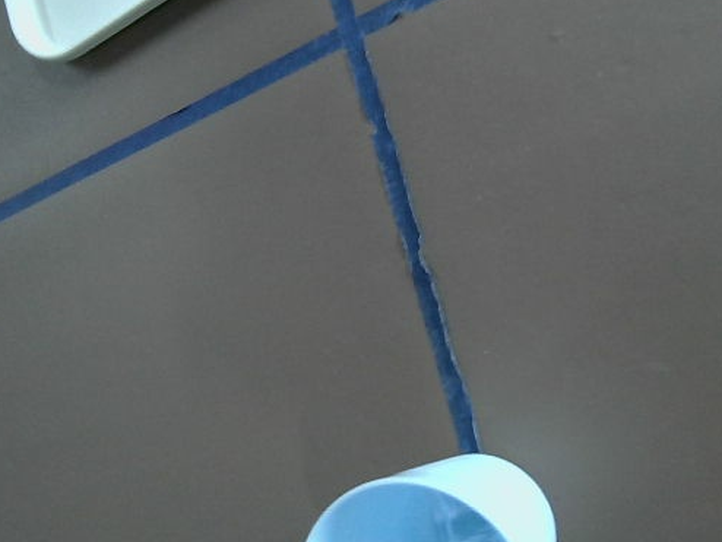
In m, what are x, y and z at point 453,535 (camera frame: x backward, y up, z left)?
(-0.262, -0.104, -0.036)

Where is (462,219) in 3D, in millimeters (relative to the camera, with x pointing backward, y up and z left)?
(-278, 21, -42)

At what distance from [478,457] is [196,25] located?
0.793 ft

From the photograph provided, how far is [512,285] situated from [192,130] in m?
0.174

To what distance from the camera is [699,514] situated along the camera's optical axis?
0.238 meters

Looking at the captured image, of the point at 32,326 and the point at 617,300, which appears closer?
the point at 617,300

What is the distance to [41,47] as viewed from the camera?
0.364m

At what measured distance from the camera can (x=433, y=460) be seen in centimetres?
27.9

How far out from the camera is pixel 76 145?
0.364m

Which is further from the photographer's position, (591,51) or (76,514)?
(76,514)

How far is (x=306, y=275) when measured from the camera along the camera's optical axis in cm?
30.6

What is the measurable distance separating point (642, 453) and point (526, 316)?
66 millimetres

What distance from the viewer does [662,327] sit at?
0.245 meters

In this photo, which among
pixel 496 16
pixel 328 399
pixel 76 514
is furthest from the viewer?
pixel 76 514

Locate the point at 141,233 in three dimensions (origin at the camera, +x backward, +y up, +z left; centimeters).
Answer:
(-34.5, 1.9, 11.1)

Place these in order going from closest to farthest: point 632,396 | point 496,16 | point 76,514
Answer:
point 632,396
point 496,16
point 76,514

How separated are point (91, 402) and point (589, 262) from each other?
10.18 inches

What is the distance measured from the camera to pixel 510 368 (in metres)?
0.267

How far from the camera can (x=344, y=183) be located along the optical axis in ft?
0.983

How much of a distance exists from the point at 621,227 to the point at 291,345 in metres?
0.150

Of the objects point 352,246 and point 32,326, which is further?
point 32,326

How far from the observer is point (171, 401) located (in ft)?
1.097

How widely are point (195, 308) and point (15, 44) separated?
0.628 feet
